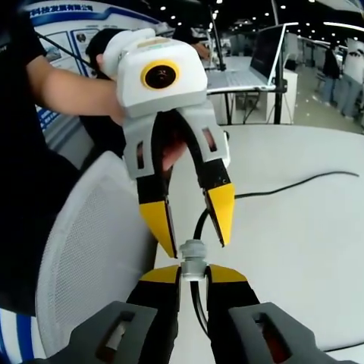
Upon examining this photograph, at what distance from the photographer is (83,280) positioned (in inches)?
8.02

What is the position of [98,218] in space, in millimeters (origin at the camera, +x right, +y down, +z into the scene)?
(-164, 70, 277)

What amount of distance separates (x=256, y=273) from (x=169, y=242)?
20.4cm

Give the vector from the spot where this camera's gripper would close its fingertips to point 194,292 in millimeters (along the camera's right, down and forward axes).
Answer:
(1, 23, -14)

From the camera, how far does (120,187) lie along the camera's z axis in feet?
1.079

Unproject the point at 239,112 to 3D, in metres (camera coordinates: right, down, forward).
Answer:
(0.861, -1.053, 2.147)

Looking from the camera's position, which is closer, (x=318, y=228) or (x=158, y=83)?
(x=158, y=83)

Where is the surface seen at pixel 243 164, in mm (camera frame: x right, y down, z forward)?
(159, -46, 397)

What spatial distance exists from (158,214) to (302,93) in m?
3.859

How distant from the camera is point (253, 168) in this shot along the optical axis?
1.255 ft

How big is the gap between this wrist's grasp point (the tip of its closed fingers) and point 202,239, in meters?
0.177

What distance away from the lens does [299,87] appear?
2454 mm

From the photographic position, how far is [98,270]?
0.776ft

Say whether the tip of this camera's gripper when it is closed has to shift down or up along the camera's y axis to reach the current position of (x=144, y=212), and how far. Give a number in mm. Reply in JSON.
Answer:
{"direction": "up", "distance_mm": 43}

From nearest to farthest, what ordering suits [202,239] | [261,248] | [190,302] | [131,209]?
[190,302], [261,248], [202,239], [131,209]

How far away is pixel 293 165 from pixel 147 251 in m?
0.426

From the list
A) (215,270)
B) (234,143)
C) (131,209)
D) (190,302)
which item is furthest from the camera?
(234,143)

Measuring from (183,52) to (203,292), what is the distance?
311 mm

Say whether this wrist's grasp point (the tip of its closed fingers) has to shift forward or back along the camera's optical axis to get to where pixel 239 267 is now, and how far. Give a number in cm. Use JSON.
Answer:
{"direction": "forward", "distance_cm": 11.5}

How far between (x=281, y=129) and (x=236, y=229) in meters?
0.419

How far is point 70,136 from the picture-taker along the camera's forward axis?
3.834 ft

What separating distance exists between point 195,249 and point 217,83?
571mm

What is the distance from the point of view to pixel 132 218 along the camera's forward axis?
33.6cm

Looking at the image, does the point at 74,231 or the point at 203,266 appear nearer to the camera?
the point at 203,266

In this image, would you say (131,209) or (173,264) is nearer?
(173,264)

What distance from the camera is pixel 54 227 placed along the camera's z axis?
0.204 m

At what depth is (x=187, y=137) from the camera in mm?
138
